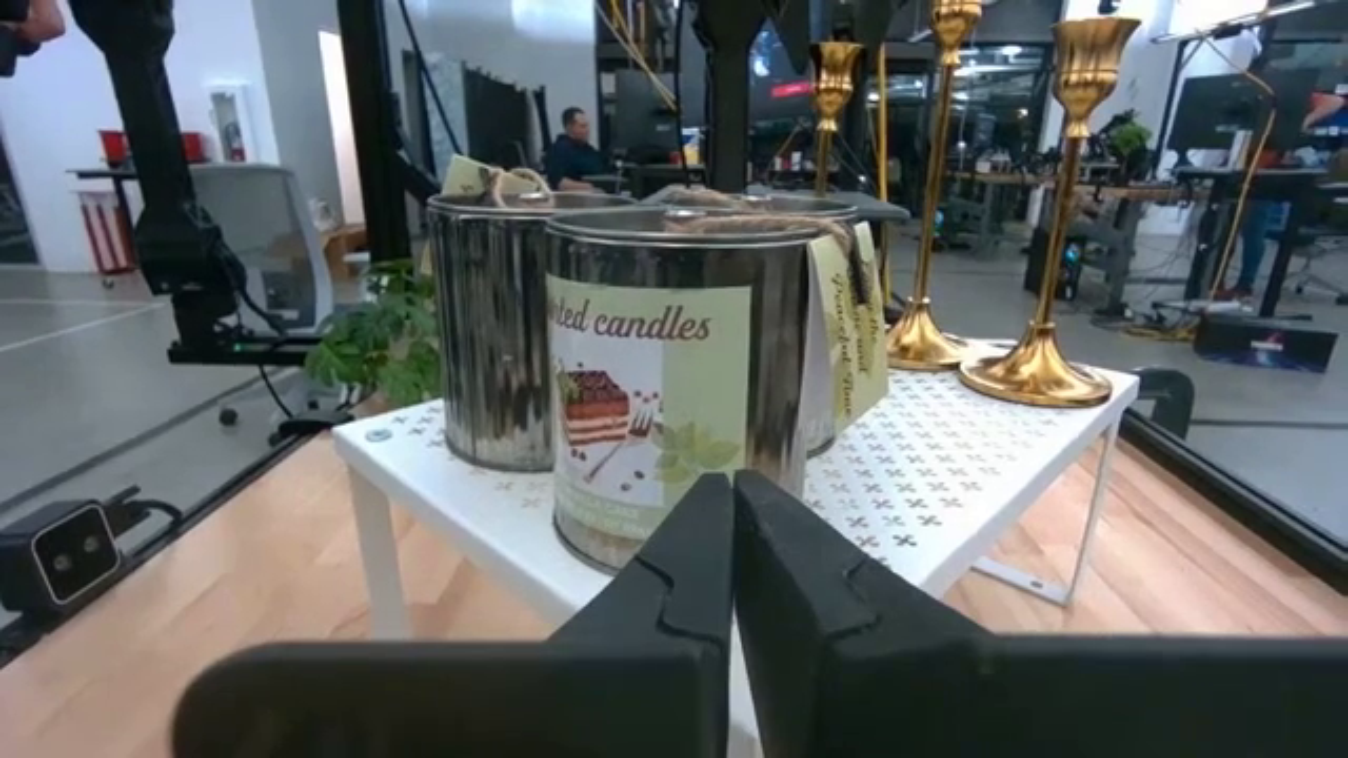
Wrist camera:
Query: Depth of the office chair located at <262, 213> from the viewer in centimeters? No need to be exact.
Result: Maybe 221 centimetres.
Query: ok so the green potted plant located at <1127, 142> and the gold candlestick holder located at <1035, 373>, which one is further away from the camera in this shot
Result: The green potted plant is further away.
